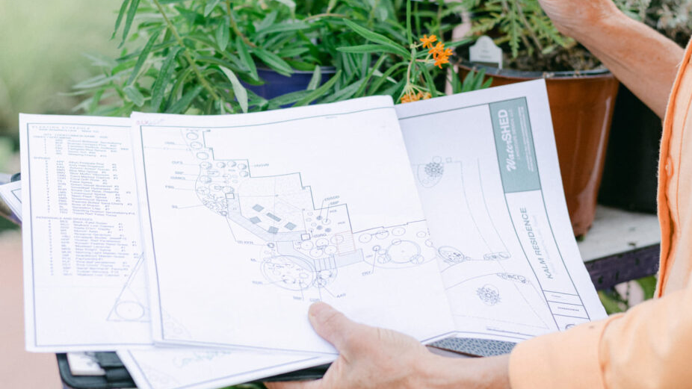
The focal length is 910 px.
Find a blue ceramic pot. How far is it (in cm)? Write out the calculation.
Location: (285, 82)
Edge pixels: (245, 87), (335, 73)
Size in pixels = √((335 − 245)² + (87 − 73)²) = 91 px
Real size ≈ 10.8 cm
Distance = focal length × real size / size in pixels = 910 × 10.8 / 91 = 108.0 cm
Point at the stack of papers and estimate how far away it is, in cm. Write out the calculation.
Location: (294, 232)
Edge pixels: (28, 250), (565, 213)
Size in pixels = √((565 − 28)² + (250 − 213)²) = 538 px
Real size ≈ 49.5 cm
Distance = focal length × real size / size in pixels = 910 × 49.5 / 538 = 83.7 cm
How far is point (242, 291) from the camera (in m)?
0.792
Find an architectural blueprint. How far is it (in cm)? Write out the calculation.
Location: (283, 226)
Edge pixels: (143, 205), (433, 244)
Size in pixels = √((433 − 143)² + (244 − 205)²) = 293 px
Real size ≈ 26.9 cm
Distance = focal length × real size / size in pixels = 910 × 26.9 / 293 = 83.5 cm
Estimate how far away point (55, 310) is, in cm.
75.6
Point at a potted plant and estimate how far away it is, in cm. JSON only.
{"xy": [546, 61], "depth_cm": 114.1}
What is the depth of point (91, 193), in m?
0.827
